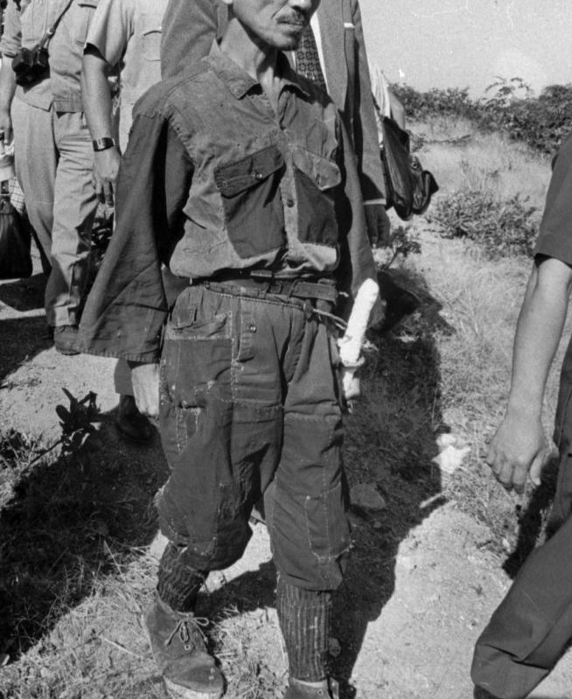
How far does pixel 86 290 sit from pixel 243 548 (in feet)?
8.32

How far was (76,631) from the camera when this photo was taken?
286 centimetres

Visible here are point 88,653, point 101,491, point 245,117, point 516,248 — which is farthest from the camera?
point 516,248

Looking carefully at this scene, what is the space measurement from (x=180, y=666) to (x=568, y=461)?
1.29 meters

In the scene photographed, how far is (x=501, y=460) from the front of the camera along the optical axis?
235 cm

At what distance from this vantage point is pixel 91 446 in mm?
3591

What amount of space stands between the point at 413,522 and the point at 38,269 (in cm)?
321

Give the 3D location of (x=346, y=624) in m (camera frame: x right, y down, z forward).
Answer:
(0.21, 0.97, 3.17)

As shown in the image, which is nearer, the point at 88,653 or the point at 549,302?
the point at 549,302

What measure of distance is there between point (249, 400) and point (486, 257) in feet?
18.2

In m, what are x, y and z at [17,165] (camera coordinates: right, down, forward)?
(-1.47, -1.00, 4.72)

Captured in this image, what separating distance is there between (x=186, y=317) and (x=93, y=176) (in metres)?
2.42

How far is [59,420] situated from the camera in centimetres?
403

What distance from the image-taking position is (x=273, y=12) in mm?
2112

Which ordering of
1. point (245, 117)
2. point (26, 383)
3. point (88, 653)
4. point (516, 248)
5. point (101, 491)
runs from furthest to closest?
point (516, 248) > point (26, 383) > point (101, 491) > point (88, 653) > point (245, 117)

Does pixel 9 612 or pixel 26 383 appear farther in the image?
pixel 26 383

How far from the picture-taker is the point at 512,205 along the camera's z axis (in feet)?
27.2

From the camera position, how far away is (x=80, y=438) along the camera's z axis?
358cm

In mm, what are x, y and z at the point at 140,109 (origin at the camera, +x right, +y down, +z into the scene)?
(-363, -597, 2164)

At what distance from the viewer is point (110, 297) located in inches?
88.9

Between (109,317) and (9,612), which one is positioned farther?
(9,612)

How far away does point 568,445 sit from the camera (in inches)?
95.2

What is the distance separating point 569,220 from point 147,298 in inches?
42.7
